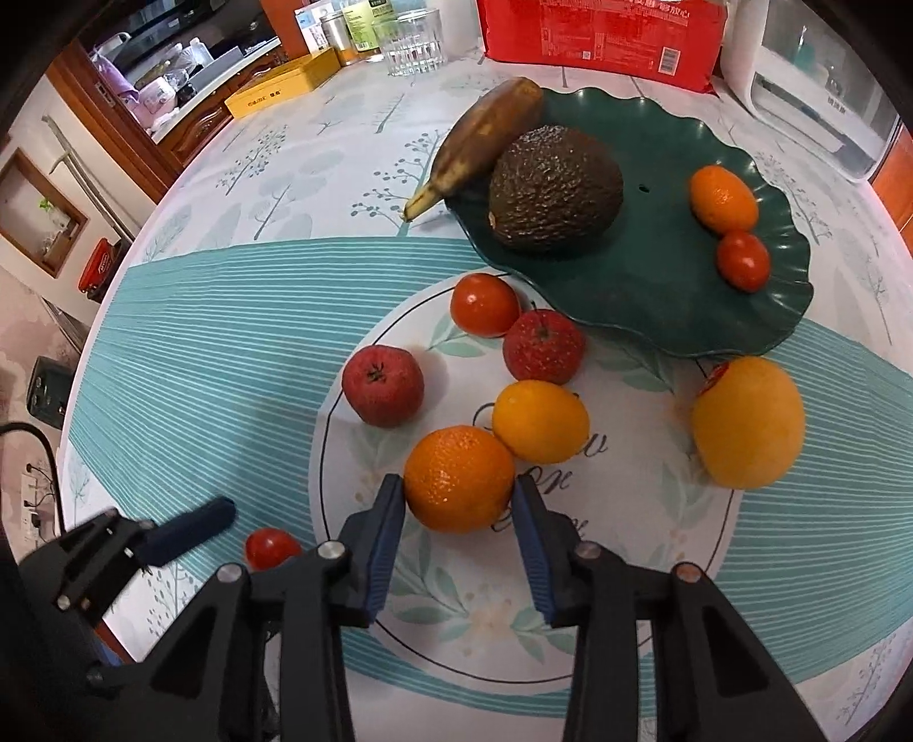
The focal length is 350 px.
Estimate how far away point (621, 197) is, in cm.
12.9
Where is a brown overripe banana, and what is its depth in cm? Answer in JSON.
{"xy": [508, 109], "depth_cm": 13.2}
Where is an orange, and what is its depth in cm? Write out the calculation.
Location: (457, 475)
Endpoints: (404, 479), (513, 479)
Size in pixels = 513 - 404 = 109 px
Actual size ≈ 3.7 cm
Distance = focal length * actual size / size in pixels = 350 * 3.7 / 109 = 11.9 cm
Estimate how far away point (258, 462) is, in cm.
16.0
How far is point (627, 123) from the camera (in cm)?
18.6
